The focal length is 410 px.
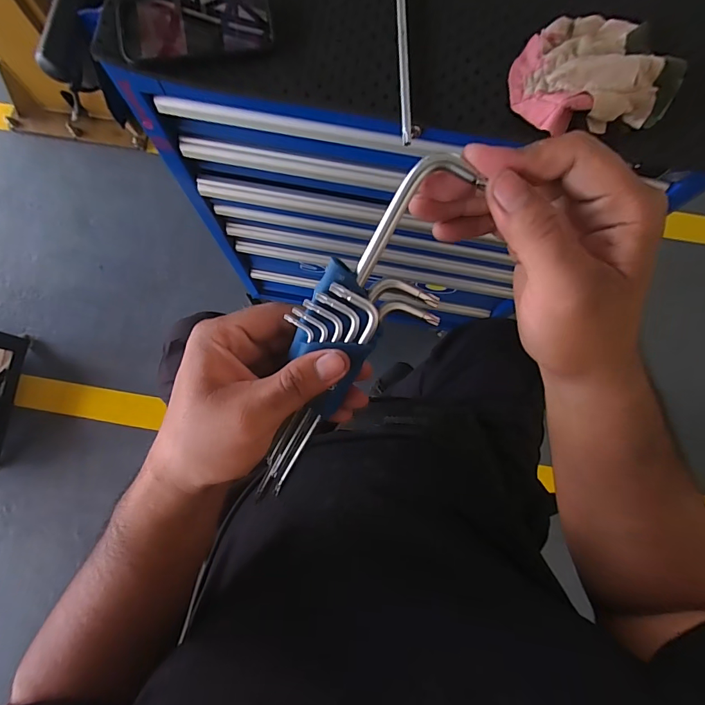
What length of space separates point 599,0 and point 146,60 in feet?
1.605

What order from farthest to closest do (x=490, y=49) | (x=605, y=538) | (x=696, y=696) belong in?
1. (x=490, y=49)
2. (x=605, y=538)
3. (x=696, y=696)

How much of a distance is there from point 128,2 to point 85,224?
1270 millimetres

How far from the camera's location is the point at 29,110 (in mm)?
1590

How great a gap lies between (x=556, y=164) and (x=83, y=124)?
6.108 feet

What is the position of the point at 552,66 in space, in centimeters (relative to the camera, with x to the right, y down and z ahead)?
(20.2, -28.9, 43.4)

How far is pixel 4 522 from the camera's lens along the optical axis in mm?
1228

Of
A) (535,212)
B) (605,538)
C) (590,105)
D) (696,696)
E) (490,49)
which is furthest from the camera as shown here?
(490,49)

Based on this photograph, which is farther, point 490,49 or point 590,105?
point 490,49

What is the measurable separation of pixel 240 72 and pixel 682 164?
1.529 ft

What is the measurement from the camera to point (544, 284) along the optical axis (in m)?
0.184

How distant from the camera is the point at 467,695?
0.633 feet

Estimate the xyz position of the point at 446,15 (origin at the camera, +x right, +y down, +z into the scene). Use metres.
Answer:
(0.101, -0.363, 0.462)

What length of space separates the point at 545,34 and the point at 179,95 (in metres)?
0.397

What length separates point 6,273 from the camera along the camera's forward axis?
142.1 cm

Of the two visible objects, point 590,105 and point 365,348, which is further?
point 590,105

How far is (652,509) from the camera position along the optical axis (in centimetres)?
24.7

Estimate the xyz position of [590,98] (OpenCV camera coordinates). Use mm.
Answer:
(223, -237, 402)

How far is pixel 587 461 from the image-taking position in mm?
248

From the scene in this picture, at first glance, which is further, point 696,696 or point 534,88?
point 534,88

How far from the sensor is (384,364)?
4.105 feet

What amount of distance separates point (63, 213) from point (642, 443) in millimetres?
1824

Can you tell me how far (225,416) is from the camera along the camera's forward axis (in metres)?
0.206
